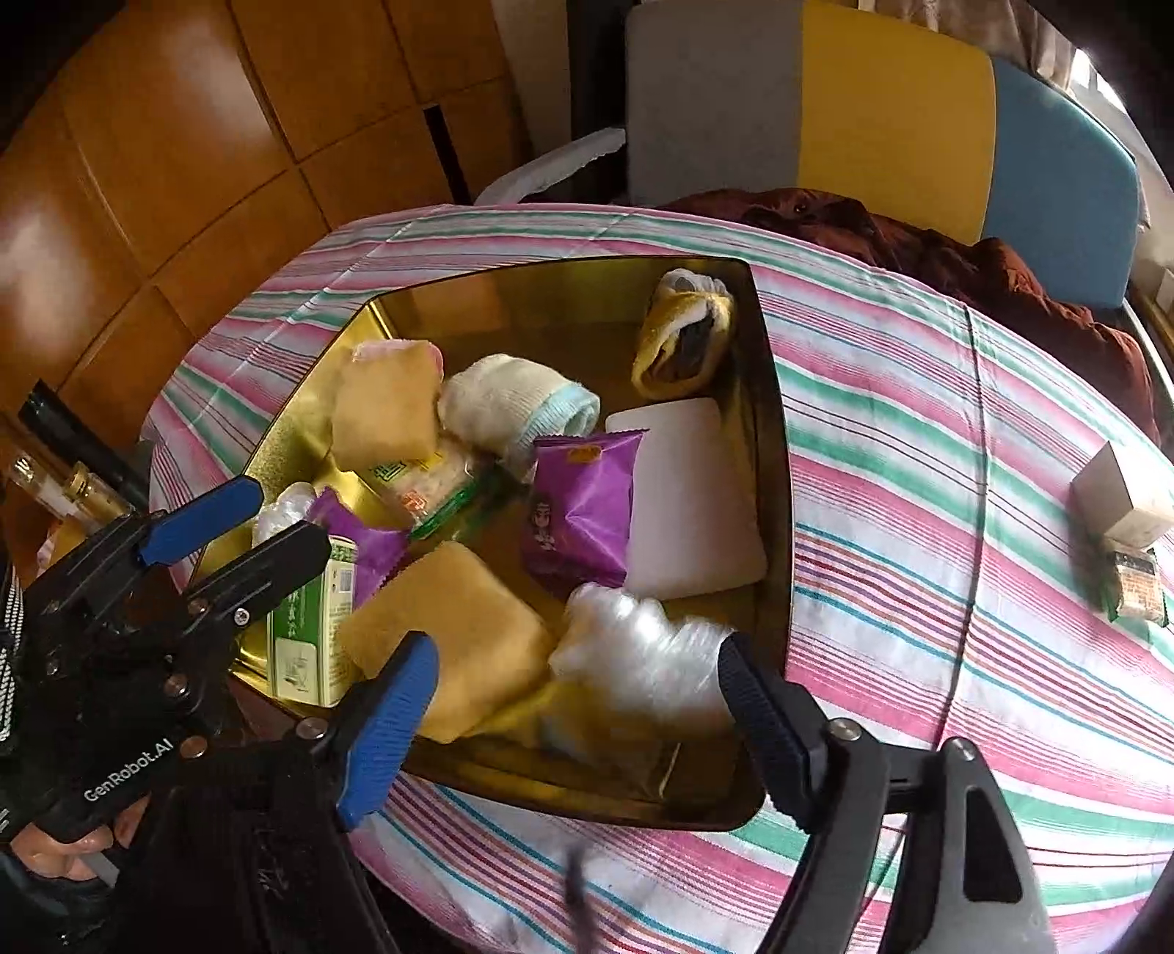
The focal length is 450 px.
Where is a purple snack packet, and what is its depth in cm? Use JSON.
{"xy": [580, 507], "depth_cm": 16.5}
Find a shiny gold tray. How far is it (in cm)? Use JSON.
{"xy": [771, 470], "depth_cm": 16.4}
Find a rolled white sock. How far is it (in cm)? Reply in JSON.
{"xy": [514, 404], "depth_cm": 20.9}
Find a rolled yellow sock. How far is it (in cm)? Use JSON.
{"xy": [683, 338], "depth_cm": 21.5}
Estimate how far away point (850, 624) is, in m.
0.164
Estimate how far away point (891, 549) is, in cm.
17.6
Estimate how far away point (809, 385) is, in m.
0.236
